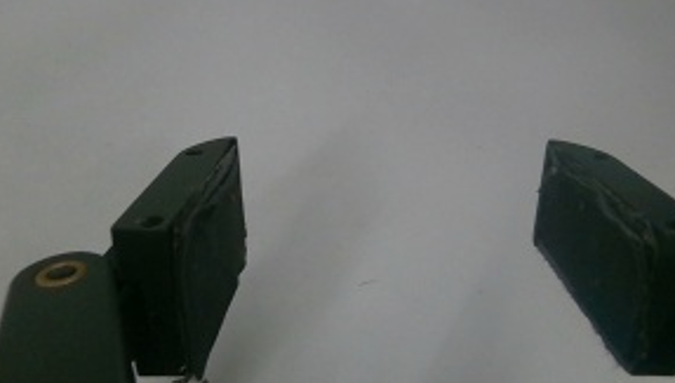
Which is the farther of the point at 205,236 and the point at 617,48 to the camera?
the point at 617,48

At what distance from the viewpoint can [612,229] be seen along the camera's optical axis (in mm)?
71

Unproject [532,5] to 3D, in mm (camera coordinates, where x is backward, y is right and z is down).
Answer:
(-221, 87, -83)

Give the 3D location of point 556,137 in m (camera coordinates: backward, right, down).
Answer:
(-0.195, 0.086, -0.021)

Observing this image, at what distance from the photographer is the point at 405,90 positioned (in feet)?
0.611

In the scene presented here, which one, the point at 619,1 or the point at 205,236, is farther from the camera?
the point at 619,1

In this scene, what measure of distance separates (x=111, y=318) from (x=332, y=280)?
0.088 m

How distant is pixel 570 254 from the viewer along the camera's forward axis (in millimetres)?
82

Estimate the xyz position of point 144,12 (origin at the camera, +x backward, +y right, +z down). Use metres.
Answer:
(-0.173, -0.065, -0.060)

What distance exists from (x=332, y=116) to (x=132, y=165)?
0.065 m

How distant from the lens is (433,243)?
16.5cm

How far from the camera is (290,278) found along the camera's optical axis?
15.0cm

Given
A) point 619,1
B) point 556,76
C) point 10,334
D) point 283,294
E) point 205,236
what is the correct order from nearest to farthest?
point 10,334
point 205,236
point 283,294
point 556,76
point 619,1

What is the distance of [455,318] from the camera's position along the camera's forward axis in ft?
0.514

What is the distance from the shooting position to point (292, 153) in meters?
0.165

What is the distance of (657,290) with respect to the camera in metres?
0.064

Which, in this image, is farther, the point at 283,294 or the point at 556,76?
the point at 556,76

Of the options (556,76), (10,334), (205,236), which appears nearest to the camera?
(10,334)

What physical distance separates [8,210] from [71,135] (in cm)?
2.7

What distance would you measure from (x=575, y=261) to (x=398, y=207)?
8.8cm

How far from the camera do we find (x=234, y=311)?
14.2 cm

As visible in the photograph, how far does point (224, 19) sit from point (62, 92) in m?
0.058

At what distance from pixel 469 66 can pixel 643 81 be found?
0.088 meters
